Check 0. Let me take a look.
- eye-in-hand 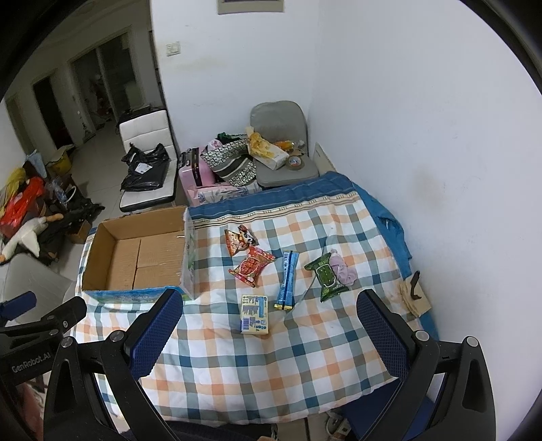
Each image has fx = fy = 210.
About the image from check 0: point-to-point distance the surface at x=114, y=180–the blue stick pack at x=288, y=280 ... 251.7 centimetres
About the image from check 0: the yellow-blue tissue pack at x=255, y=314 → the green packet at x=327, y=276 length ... 20.9 centimetres
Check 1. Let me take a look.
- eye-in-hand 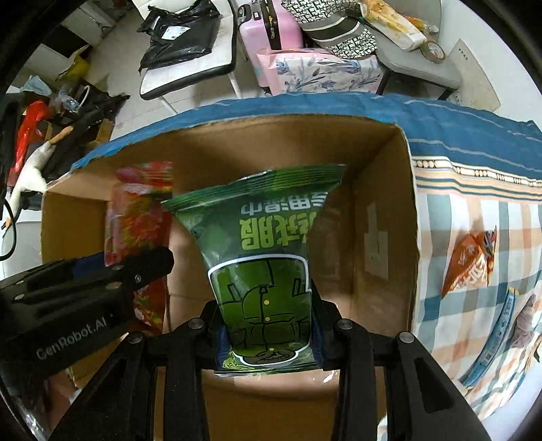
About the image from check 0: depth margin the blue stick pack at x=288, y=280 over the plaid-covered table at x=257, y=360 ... 10.4 centimetres
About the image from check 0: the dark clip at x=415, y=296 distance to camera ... 49.5 centimetres
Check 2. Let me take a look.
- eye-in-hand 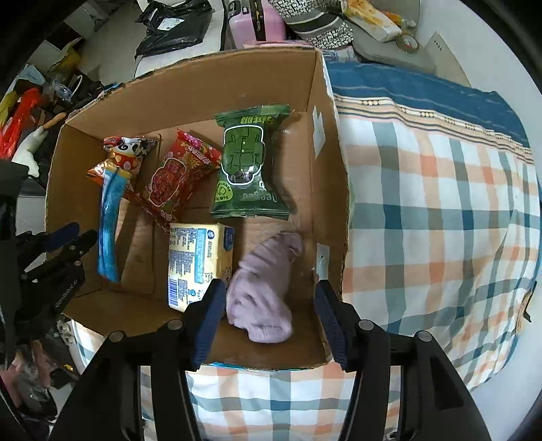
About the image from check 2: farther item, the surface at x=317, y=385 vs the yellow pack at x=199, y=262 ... The surface at x=317, y=385
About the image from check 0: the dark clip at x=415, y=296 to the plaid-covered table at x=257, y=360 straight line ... 48.3 centimetres
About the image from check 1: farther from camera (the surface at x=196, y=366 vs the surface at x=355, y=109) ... The surface at x=355, y=109
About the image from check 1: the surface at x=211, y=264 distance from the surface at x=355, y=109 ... 21.5 centimetres
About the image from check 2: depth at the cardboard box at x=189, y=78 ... 15.3 centimetres
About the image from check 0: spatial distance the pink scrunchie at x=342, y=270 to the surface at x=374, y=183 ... 43.0 centimetres
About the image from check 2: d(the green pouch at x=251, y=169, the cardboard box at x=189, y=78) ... 11.6 centimetres
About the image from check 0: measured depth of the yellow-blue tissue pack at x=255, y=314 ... 45.6 centimetres
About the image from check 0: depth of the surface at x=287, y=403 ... 36.1 centimetres
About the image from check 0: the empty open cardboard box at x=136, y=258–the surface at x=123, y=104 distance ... 444.5 centimetres
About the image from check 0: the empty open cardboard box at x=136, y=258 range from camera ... 57.2 centimetres
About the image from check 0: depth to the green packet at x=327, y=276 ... 52.2 centimetres
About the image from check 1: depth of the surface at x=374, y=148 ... 10.5 centimetres
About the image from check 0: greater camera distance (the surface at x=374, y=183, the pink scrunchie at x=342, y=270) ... The surface at x=374, y=183
